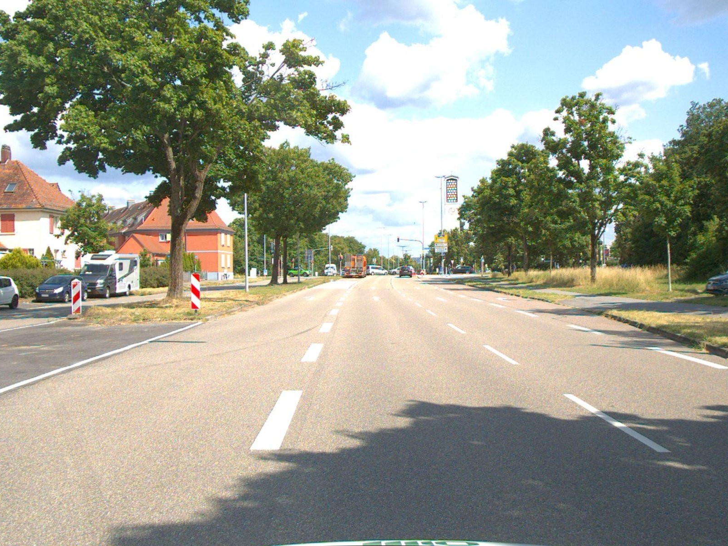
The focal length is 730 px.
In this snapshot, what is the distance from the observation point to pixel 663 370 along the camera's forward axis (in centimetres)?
1138

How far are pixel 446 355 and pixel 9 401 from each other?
7.20 m

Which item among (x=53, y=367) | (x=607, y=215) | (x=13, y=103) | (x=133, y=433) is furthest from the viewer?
(x=607, y=215)

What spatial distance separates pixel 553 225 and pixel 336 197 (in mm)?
19628

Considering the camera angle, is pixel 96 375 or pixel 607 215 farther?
pixel 607 215

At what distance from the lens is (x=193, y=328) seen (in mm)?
18646

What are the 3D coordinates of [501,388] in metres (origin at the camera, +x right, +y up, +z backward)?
(1.79, -1.43, -9.51)

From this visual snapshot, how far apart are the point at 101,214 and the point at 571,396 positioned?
50090 millimetres

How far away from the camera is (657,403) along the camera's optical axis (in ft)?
28.3

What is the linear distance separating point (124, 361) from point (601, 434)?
7936mm

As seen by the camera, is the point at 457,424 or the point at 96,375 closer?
the point at 457,424

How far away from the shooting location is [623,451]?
20.5 ft

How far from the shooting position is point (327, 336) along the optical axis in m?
16.7

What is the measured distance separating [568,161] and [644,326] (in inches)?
1375

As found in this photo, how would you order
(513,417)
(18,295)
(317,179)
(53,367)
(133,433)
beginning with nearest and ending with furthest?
1. (133,433)
2. (513,417)
3. (53,367)
4. (18,295)
5. (317,179)

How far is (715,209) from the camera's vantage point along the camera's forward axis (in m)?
60.7

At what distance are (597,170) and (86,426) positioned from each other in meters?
51.3

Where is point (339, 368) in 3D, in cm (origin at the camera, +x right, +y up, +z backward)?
(-37, -137, -1107)

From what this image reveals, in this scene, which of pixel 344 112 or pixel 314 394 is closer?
pixel 314 394

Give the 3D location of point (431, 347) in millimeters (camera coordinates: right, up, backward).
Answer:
(1326, -1383, -14351)

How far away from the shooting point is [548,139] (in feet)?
168

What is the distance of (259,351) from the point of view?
13.6m

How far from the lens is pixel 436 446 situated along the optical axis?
635 centimetres
